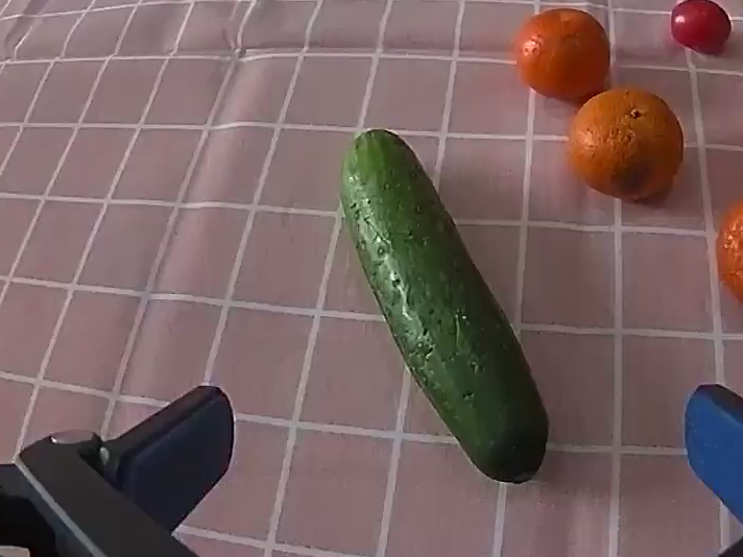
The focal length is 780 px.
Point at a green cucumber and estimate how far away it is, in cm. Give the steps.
Pixel: (451, 331)
Edges: (392, 334), (486, 284)
Size in the image = √((486 - 392)² + (334 - 284)²) = 106 px
Physical size ≈ 3.7 cm
Depth = focal length · physical size / size in the image = 780 · 3.7 / 106 = 27.2 cm
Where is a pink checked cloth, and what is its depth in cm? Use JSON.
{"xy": [50, 198], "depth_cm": 35.2}
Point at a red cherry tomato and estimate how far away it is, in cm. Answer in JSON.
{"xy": [700, 24], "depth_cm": 36.6}
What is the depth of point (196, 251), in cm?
32.7
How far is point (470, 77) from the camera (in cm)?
37.6
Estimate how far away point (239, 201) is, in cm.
34.1
